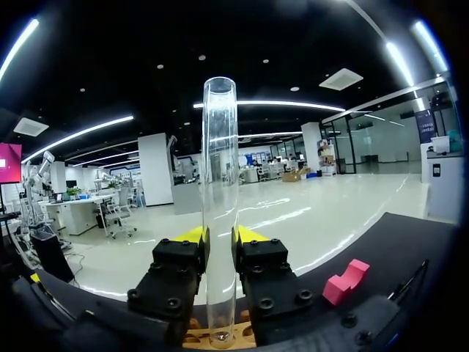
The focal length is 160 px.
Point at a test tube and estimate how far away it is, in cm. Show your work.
Position in the image: (220, 110)
Endpoints: (202, 213), (237, 213)
Size in the image = 237 − 202 = 35 px
Real size ≈ 2.1 cm
Distance from the camera = focal length × real size / size in the image = 160 × 2.1 / 35 = 9.6 cm
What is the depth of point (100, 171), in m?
3.555
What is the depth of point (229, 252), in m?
0.086
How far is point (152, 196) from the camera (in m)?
4.604
